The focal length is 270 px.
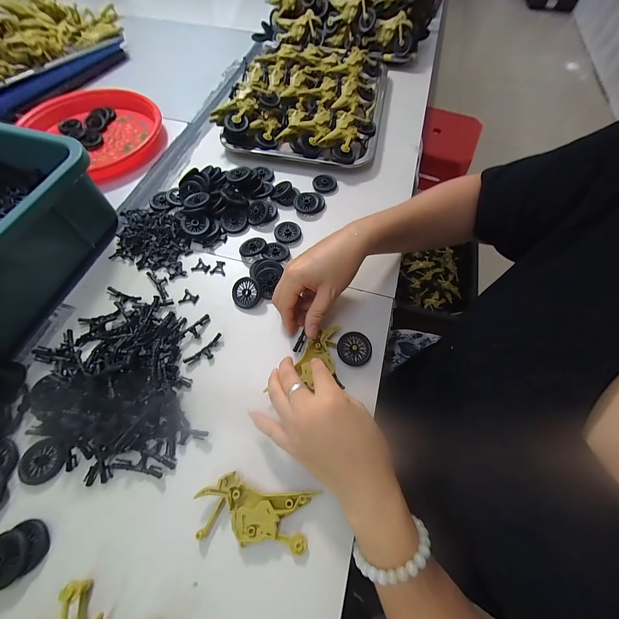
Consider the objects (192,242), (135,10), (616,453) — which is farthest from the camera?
(135,10)

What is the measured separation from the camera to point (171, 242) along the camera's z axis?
0.37 metres

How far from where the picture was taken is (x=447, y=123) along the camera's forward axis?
98.9 cm

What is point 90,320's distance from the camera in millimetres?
321

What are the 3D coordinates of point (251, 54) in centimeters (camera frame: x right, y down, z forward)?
(-14.4, -63.3, 66.3)

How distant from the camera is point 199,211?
1.219ft

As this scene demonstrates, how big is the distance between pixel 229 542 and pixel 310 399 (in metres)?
0.14

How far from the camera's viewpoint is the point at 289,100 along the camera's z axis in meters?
0.49

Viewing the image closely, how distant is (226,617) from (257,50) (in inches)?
38.31

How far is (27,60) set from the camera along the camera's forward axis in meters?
0.51

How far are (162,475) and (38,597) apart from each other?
11.5cm

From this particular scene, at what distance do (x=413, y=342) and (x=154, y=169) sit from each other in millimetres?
548

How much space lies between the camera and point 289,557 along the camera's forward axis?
0.739ft

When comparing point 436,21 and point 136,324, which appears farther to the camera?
point 436,21

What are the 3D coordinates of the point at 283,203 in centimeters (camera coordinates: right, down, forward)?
(-4.0, -16.4, 41.1)

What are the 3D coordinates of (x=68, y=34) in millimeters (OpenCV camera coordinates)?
(-508, -579, 563)

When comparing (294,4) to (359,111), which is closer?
(359,111)

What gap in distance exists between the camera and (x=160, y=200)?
40.7 centimetres

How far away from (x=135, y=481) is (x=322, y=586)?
187 mm

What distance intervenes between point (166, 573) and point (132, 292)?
286 millimetres

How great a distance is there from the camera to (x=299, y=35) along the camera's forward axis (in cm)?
61.1

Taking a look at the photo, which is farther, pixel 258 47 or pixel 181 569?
pixel 258 47

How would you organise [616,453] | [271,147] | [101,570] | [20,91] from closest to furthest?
[616,453] → [101,570] → [271,147] → [20,91]
